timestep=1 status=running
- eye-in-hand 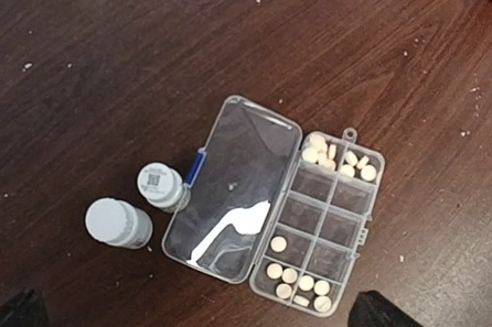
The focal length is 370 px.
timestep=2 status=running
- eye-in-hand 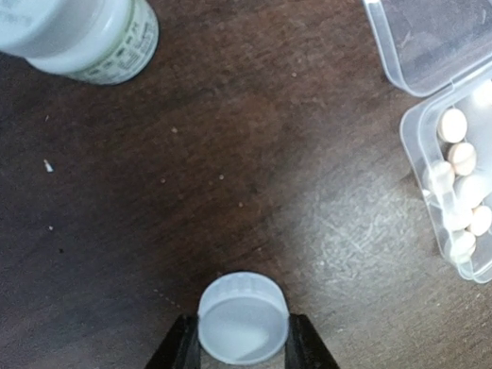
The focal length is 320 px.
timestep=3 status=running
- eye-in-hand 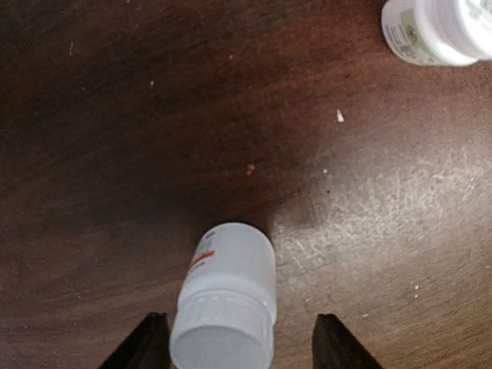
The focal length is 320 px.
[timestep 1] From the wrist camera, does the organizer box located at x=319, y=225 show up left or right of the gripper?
right
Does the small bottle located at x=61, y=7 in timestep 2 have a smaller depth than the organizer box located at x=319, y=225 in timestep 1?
yes
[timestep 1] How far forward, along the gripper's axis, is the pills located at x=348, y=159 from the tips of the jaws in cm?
roughly 17.4cm
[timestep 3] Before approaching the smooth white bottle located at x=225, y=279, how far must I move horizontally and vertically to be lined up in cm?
left by 0.5cm, then up by 1.9cm
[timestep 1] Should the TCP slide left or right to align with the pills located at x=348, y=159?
right
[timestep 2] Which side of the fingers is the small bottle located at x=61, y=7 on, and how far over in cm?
left by 2.9cm
